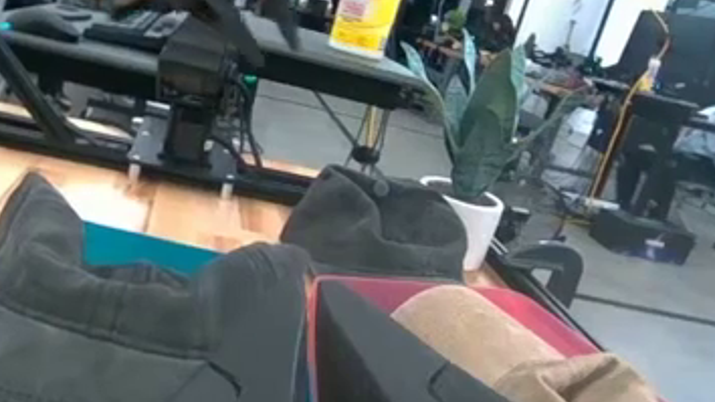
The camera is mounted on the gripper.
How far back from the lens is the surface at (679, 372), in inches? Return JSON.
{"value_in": 112.6}
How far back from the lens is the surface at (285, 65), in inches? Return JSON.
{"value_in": 42.8}
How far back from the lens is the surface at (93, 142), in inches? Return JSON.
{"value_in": 28.2}
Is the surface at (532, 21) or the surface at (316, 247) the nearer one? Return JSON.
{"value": "surface at (316, 247)"}
